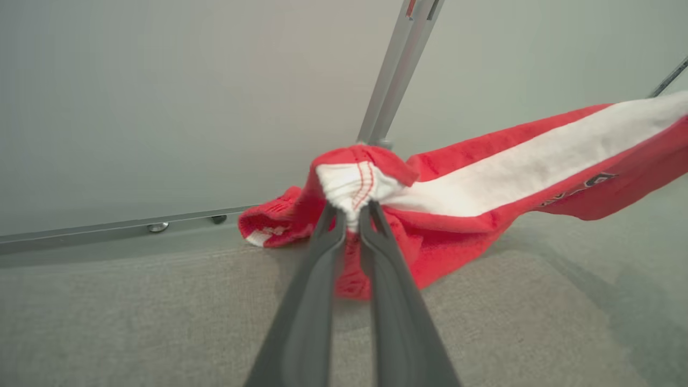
I need to know: is the surface at x=181, y=369 nearer the camera than the surface at x=460, y=322 is?
Yes.
Estimate how far from the lens the surface at x=250, y=345 is. I need it in millimetres. Number only.
128
I'm trying to figure out how much farther back the surface at x=538, y=257 is than the surface at x=153, y=339. Any idea? I need it in millimetres. Number only.
97
Distance from camera to the surface at x=99, y=316: does it exceed 200 mm?
No.
Could you work out the distance between the surface at x=181, y=369 and the surface at x=460, y=322? I need it in millimetres. Number only.
146
i need the depth for the surface at x=588, y=327
I need it in millimetres. Number only.
177
